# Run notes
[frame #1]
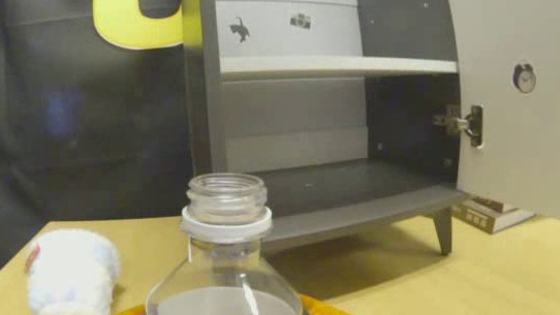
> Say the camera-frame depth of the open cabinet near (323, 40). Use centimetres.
About 62.9 cm.
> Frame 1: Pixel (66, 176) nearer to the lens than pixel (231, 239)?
No.
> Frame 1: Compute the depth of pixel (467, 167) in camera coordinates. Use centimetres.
About 43.2 cm.
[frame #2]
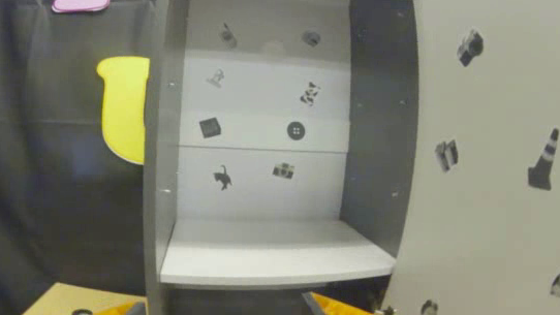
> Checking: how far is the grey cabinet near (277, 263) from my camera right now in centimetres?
About 47.1 cm.
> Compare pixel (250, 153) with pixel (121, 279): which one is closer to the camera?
Pixel (250, 153).
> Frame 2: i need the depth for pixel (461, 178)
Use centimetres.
About 35.2 cm.
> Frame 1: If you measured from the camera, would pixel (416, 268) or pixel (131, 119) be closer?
Pixel (416, 268).
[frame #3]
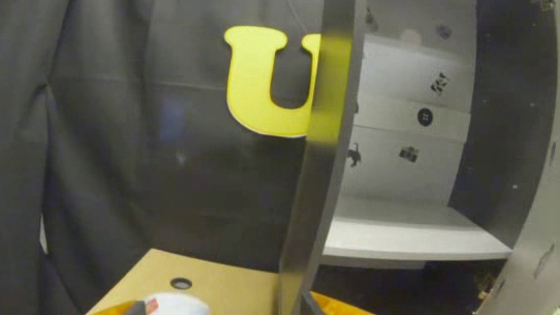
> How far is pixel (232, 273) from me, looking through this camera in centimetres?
About 88.4 cm.
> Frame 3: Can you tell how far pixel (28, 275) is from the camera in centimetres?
About 68.2 cm.
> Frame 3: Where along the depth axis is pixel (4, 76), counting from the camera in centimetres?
About 57.7 cm.
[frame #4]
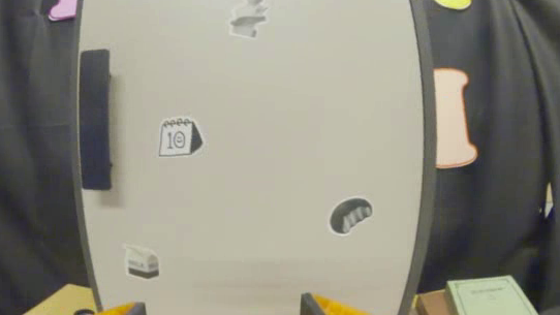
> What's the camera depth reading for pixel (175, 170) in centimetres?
About 30.2 cm.
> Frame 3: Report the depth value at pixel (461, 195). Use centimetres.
About 66.7 cm.
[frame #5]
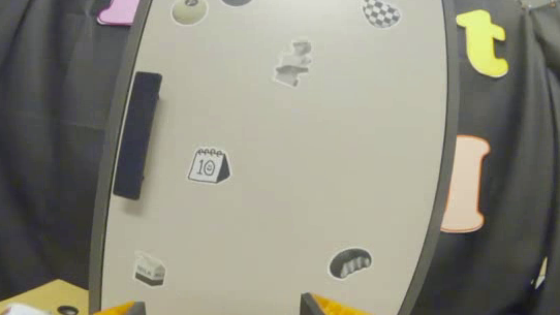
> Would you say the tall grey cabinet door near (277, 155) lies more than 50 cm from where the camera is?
No.
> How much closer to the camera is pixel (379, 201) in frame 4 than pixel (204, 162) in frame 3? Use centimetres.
54.3 cm.
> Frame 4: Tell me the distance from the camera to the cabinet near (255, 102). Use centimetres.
About 30.0 cm.
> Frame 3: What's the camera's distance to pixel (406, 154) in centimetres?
About 69.9 cm.
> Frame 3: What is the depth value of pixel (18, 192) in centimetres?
About 66.0 cm.
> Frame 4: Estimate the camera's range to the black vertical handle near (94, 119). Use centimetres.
About 27.7 cm.
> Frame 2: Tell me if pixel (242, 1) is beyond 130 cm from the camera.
No.
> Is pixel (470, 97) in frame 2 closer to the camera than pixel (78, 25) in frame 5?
Yes.
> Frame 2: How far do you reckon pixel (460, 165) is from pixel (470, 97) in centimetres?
About 9.1 cm.
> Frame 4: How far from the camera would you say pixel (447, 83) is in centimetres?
About 83.2 cm.
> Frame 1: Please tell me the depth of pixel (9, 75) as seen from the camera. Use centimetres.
About 55.4 cm.
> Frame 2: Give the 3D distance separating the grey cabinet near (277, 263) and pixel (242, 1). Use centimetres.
About 58.9 cm.
